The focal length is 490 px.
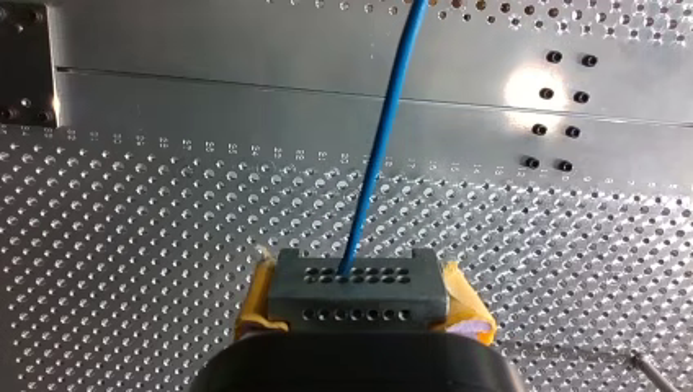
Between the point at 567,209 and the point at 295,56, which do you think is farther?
the point at 567,209

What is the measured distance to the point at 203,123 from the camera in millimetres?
430

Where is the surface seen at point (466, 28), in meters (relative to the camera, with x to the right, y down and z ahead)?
(0.097, -0.150, 0.408)

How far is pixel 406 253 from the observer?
0.475 metres

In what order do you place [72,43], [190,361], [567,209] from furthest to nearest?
[190,361]
[567,209]
[72,43]

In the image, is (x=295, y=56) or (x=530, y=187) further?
(x=530, y=187)

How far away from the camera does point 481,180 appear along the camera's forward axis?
448 mm

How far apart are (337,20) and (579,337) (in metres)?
0.384

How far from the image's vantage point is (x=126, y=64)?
1.361 ft

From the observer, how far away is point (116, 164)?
0.440 metres

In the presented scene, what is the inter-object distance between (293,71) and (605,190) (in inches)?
11.83

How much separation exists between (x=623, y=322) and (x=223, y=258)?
1.312ft

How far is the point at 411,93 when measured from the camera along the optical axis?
0.424m

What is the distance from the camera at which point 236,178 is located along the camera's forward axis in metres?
0.446

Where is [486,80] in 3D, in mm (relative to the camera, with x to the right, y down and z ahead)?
(117, -110, 421)

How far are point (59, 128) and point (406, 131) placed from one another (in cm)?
30.2

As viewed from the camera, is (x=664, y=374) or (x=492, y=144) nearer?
(x=492, y=144)

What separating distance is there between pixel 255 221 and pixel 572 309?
0.322 m

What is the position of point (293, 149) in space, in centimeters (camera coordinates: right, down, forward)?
(-4.9, -5.4, 43.8)

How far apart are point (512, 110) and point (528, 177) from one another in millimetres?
63

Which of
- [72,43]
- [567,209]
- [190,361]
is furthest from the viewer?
[190,361]

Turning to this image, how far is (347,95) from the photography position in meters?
0.423

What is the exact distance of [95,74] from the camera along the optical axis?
16.44 inches
